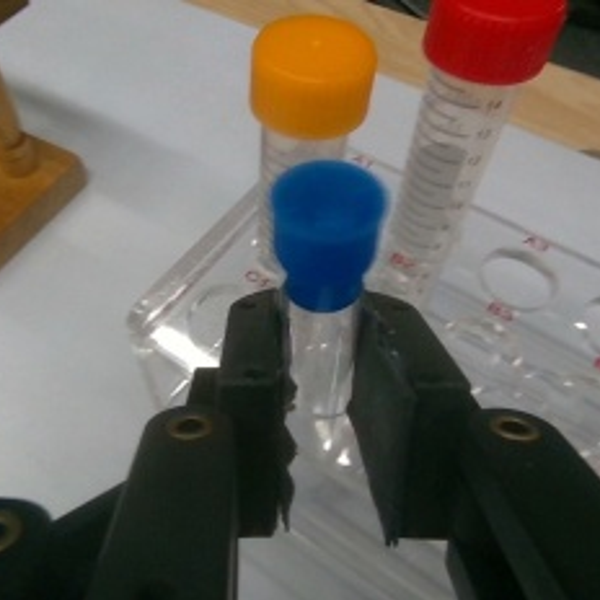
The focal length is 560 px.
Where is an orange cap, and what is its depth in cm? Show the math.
Position in the image: (314, 58)
Edges: (252, 77), (371, 77)
Span in pixels = 371 - 252 = 119 px
Actual span ≈ 1.9 cm
Depth = focal length × actual span / span in pixels = 560 × 1.9 / 119 = 8.9 cm
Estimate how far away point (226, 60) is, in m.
0.29
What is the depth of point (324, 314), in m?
0.08
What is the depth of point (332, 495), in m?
0.17
